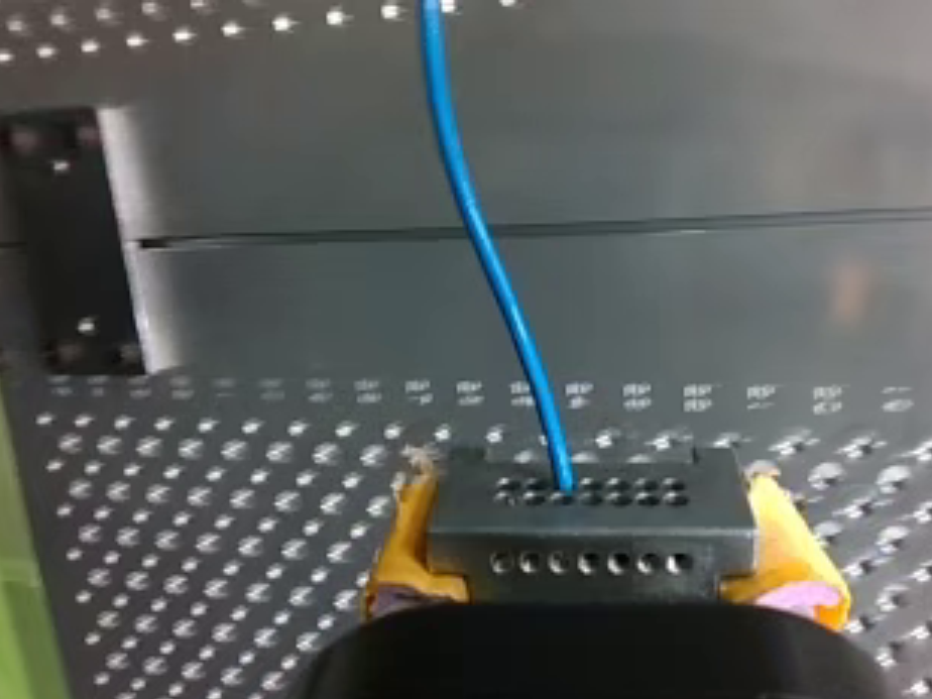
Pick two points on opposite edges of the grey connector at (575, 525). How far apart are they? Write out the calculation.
Real size ~ 4.2 cm
Edge pixels: (428, 525), (751, 525)
Size in the image = 751 - 428 = 323 px
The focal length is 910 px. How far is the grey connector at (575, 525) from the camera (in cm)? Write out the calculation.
Depth = focal length * real size / size in the image = 910 * 4.2 / 323 = 11.8 cm
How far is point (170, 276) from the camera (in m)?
0.339
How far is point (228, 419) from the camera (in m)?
0.349
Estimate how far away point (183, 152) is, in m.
0.324
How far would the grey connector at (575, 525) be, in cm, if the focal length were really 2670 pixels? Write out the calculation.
Depth = focal length * real size / size in the image = 2670 * 4.2 / 323 = 34.7 cm
